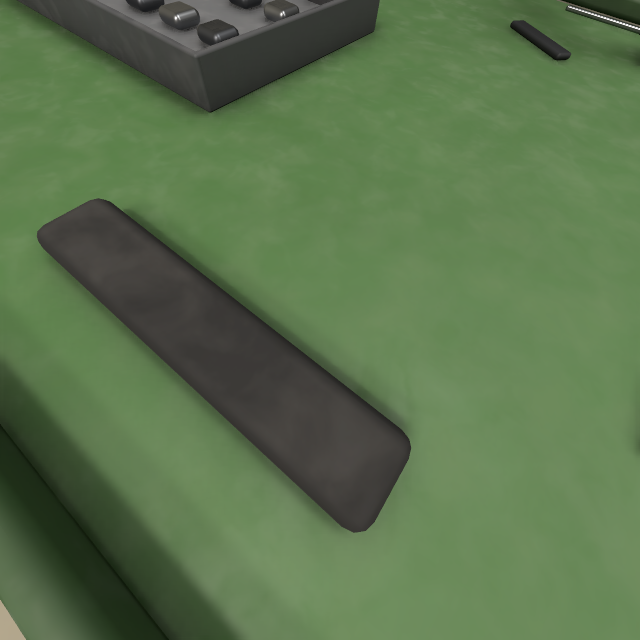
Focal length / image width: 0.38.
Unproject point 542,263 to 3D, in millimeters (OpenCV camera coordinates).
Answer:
(205, -52, 244)

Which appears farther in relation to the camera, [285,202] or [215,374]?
[285,202]

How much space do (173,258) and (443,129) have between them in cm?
35.4

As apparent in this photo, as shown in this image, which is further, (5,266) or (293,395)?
(5,266)

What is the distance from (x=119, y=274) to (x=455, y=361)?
0.24 meters

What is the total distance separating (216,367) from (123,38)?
427 millimetres

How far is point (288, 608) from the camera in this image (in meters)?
0.13

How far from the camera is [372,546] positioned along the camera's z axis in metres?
0.14

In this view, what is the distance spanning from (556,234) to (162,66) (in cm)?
46.5

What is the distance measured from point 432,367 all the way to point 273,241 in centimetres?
16.5

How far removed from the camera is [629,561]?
0.15m

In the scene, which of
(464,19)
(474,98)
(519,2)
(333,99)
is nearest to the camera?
(333,99)

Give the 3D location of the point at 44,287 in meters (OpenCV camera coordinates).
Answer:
(-0.205, -0.024, 0.197)

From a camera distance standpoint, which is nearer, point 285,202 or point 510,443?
point 510,443

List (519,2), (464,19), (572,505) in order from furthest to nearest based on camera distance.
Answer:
1. (519,2)
2. (464,19)
3. (572,505)

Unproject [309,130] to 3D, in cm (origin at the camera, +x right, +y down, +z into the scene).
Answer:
(-1.2, -22.2, 31.0)

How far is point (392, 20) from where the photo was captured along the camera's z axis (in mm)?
478

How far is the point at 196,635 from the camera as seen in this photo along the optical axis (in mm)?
124

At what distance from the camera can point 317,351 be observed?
19.0 centimetres

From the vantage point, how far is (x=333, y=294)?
0.21 m

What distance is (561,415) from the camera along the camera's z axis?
0.18m

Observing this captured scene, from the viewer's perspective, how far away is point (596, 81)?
1.400 ft

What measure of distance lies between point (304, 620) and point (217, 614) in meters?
0.04
